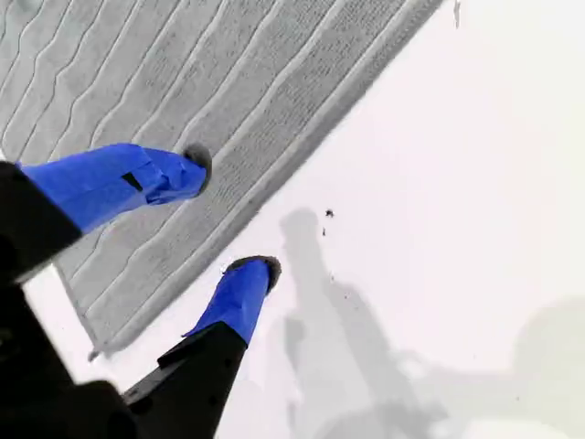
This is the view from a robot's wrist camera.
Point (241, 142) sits 19 cm from the camera.
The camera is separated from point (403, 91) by 16 cm.
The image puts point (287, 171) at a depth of 18 cm.
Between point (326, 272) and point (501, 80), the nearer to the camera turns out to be point (501, 80).
